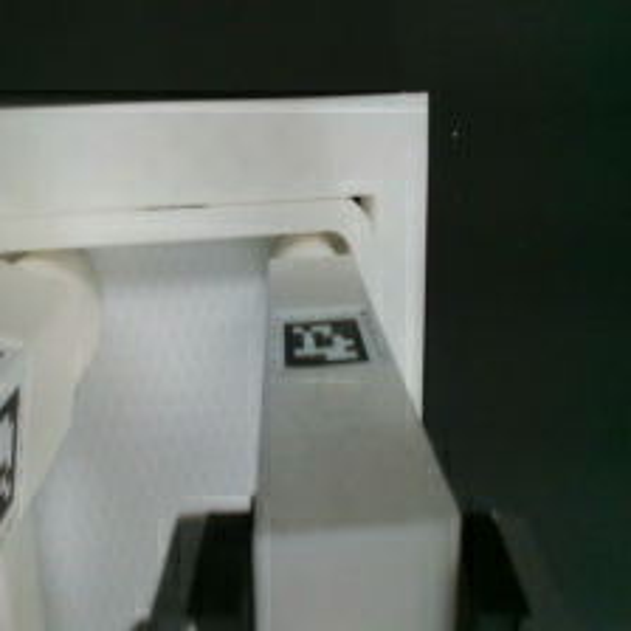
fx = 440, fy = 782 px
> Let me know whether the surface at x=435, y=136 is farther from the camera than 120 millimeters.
Yes
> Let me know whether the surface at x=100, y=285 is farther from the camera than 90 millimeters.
Yes
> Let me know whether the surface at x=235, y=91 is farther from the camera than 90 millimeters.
Yes
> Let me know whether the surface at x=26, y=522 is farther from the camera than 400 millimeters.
No
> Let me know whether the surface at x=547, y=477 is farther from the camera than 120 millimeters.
Yes
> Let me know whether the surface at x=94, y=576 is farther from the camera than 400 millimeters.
No
